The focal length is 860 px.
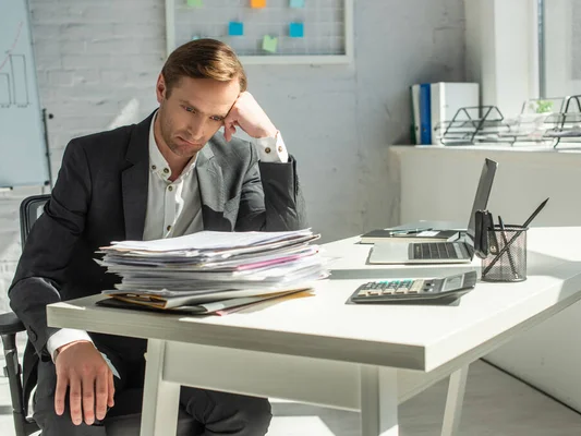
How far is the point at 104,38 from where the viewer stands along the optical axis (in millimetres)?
3902

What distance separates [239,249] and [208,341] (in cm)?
16

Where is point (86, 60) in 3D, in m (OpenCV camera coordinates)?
(-0.92, -0.71, 3.89)

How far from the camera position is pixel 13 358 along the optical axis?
6.07 feet

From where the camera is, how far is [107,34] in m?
3.90

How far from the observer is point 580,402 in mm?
2874

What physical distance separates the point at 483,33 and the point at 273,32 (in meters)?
0.98

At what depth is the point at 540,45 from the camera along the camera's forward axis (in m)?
3.78

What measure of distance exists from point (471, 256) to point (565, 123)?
189 centimetres

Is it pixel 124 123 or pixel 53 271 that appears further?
pixel 124 123

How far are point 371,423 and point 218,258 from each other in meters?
0.33

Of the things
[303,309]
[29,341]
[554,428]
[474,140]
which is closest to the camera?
[303,309]

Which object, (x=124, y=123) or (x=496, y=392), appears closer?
(x=496, y=392)

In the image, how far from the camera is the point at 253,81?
4035 millimetres

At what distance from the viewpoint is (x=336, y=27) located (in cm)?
411

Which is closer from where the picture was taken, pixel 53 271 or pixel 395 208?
pixel 53 271

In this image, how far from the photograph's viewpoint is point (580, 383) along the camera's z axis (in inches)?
113

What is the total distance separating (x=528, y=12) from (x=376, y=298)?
2.89m

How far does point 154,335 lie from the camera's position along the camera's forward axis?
1230 mm

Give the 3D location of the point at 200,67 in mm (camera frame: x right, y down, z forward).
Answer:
(-187, -313, 1788)

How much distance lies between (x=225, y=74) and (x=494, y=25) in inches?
94.0

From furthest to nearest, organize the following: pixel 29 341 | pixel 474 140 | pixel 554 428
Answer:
pixel 474 140 > pixel 554 428 > pixel 29 341

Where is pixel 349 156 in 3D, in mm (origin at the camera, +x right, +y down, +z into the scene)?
(287, -300, 4208)
